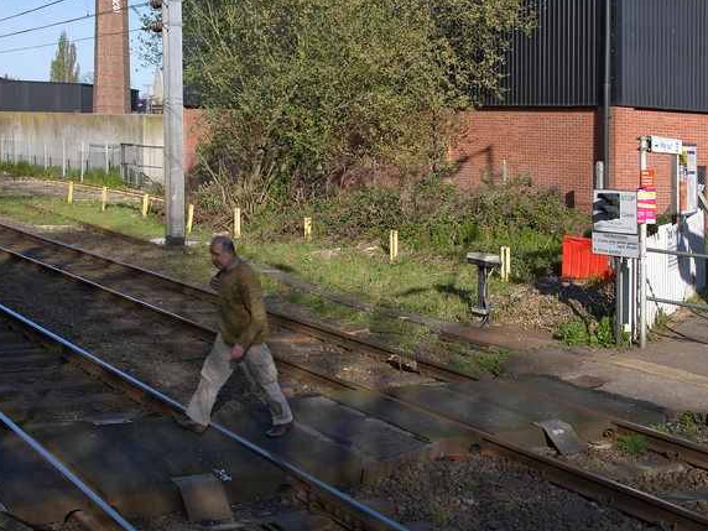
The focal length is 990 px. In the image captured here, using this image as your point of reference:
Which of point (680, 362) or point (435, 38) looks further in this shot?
point (435, 38)

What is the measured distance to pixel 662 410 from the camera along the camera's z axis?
1025 centimetres

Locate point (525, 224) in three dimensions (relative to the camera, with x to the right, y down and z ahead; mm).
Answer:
(3846, -916, 22169)

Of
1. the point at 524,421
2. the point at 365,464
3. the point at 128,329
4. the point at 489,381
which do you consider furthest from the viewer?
the point at 128,329

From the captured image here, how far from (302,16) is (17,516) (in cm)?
2020

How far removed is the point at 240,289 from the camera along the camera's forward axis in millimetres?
8291

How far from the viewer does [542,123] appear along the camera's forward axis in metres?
25.1

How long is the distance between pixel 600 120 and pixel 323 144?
6.85 m

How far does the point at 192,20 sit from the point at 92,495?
2253cm

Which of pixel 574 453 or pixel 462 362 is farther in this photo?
pixel 462 362

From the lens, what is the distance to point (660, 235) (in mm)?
15046

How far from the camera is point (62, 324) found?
1373cm

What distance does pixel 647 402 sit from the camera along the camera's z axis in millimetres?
10555

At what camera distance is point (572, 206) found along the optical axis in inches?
958

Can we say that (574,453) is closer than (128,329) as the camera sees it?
Yes

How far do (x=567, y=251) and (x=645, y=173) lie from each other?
3669 millimetres

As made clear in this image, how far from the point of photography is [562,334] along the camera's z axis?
548 inches

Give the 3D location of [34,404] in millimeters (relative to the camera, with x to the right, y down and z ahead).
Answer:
(-3108, 1347, 9642)

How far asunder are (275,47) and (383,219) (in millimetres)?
5809

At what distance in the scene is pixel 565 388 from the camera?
10.9 meters

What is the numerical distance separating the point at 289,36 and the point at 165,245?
6.67 m

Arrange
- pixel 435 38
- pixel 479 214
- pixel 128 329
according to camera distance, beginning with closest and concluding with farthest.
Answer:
pixel 128 329 < pixel 479 214 < pixel 435 38

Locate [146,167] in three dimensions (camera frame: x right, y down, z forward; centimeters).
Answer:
(-929, -438, 4452)
